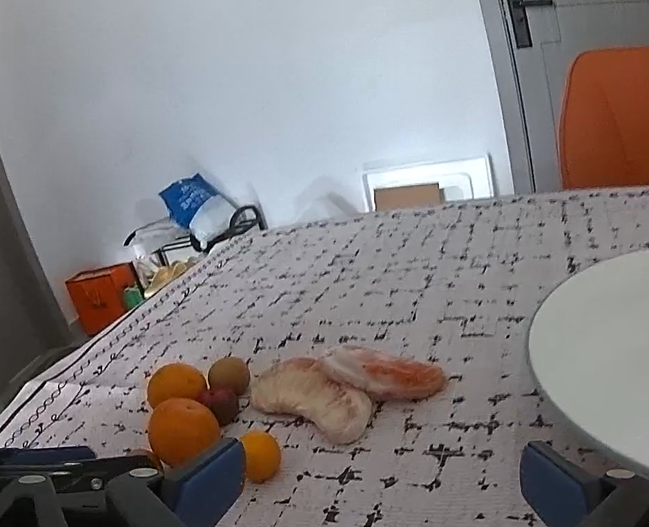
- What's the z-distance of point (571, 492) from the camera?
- About 0.09 meters
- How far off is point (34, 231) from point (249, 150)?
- About 1.50 meters
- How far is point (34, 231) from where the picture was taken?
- About 2.62 meters
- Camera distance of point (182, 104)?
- About 2.04 meters
